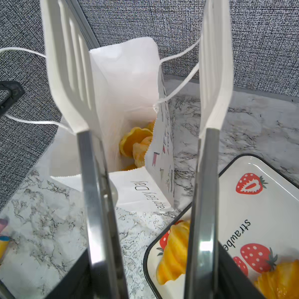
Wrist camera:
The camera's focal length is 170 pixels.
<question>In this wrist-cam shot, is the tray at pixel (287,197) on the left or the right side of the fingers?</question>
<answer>Right</answer>
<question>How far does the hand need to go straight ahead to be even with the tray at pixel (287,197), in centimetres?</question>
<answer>20.7 cm</answer>
